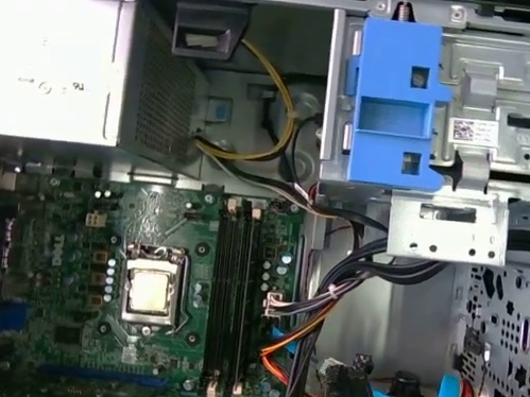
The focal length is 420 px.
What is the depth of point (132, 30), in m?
0.22
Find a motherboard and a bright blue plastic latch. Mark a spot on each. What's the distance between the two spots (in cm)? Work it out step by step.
Motherboard: at (124, 341), depth ≈ 35.0 cm
Bright blue plastic latch: at (398, 89), depth ≈ 20.4 cm
Gap across the image ≈ 26.2 cm
Depth gap = 35.0 − 20.4 = 14.6 cm
Distance = √(gap across the image² + depth gap²) = √(26.2² + 14.6²) = 30.0 cm
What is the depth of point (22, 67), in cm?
21.5
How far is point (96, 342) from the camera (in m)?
0.35
